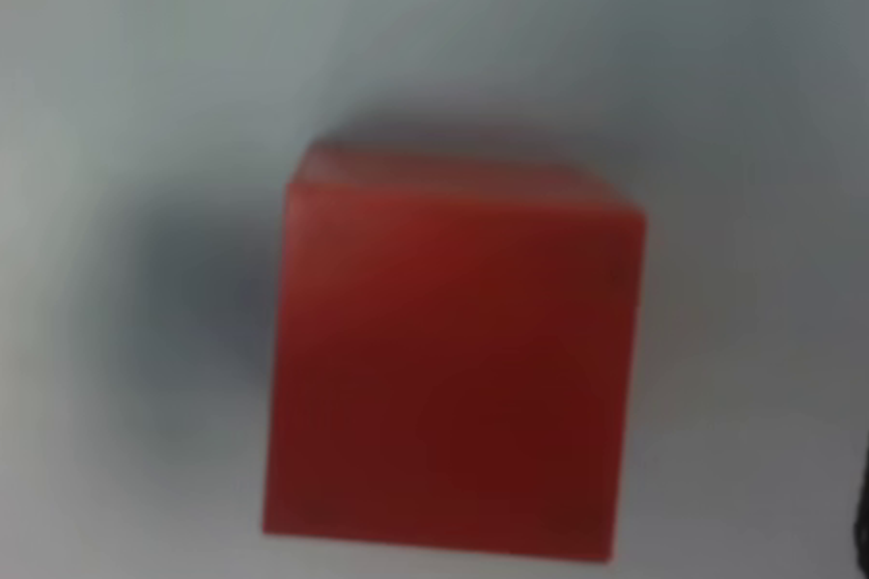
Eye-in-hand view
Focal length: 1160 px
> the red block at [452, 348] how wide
It's about 41 mm across.
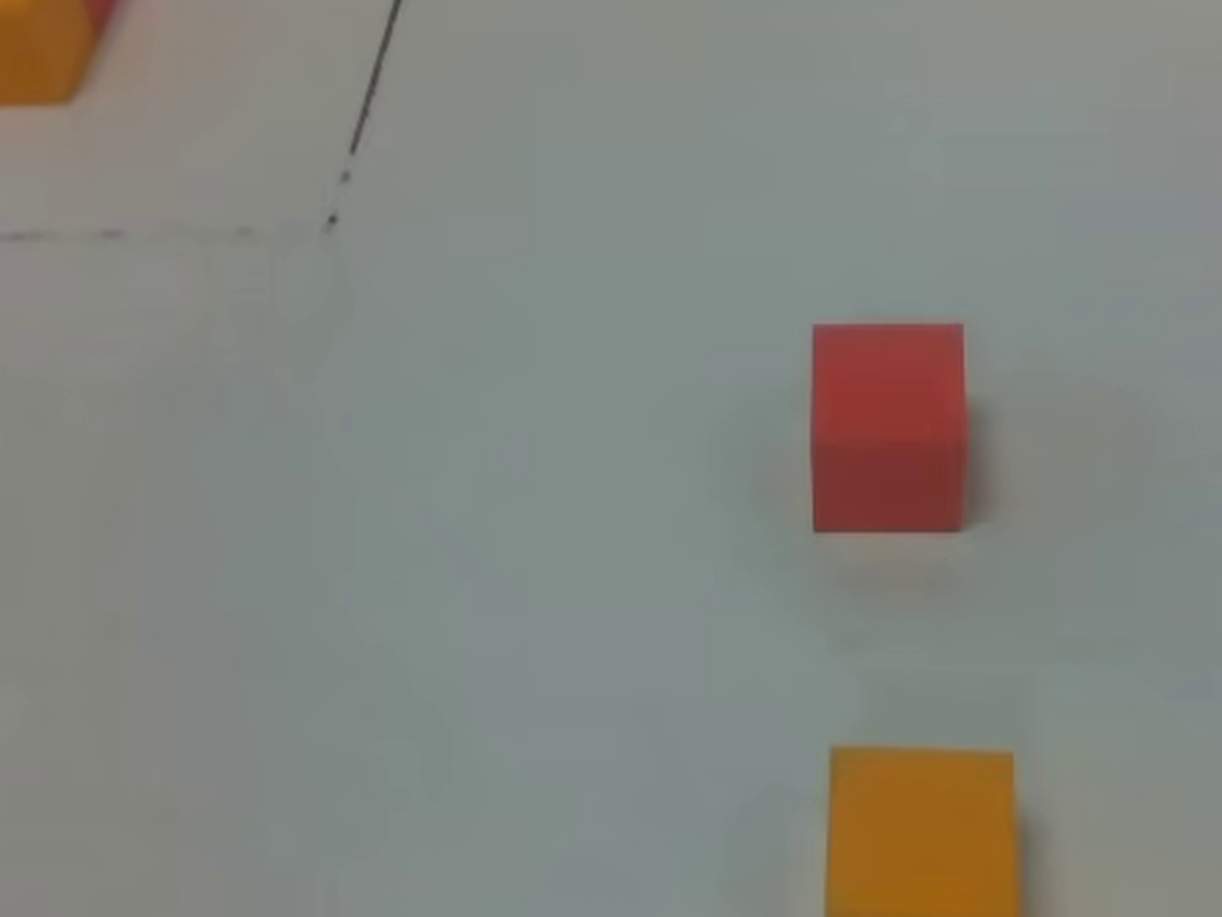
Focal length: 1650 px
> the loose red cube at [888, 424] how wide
It's about 39 mm across.
